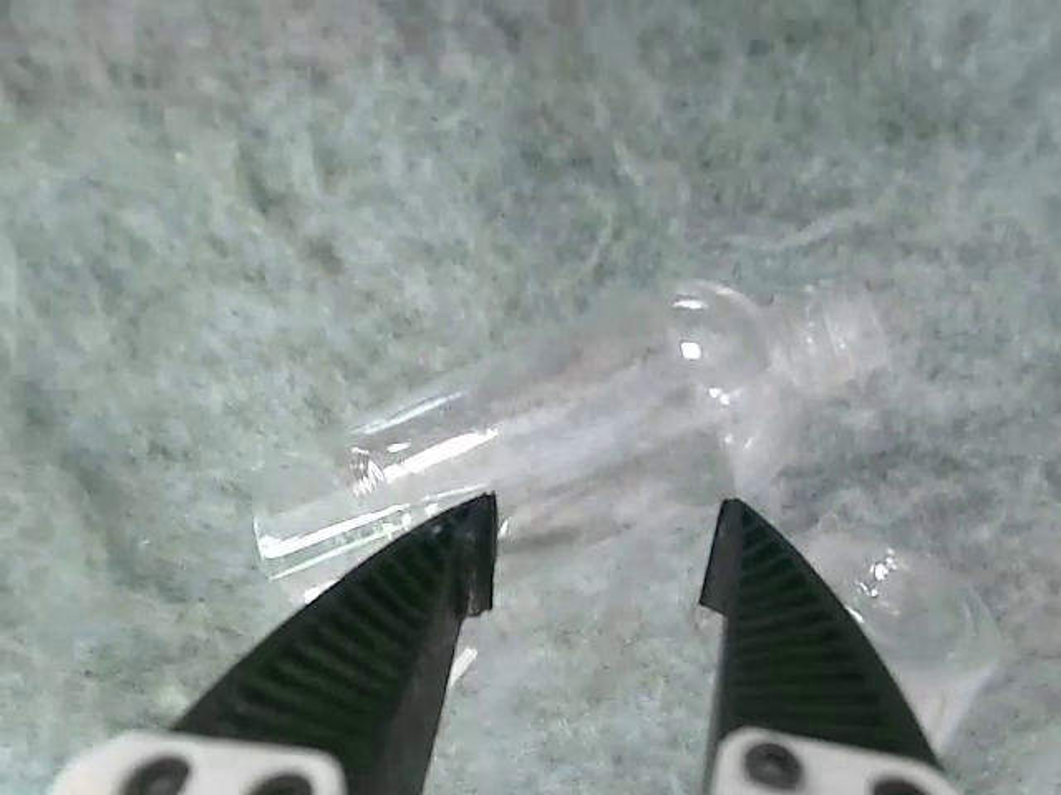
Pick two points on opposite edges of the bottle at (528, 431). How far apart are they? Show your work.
Actual span ~ 13.4 cm
Edges: (256, 501), (884, 341)
Span in pixels = sqrt((884 - 256)**2 + (501 - 341)**2) = 648 px
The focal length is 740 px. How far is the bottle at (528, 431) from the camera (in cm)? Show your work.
Distance from the camera = focal length * actual span / span in pixels = 740 * 13.4 / 648 = 15.3 cm
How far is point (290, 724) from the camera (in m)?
0.08
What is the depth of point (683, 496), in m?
0.16
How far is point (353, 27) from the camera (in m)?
0.12
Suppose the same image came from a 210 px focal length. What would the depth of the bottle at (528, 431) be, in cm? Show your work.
Distance from the camera = focal length * actual span / span in pixels = 210 * 13.4 / 648 = 4.3 cm
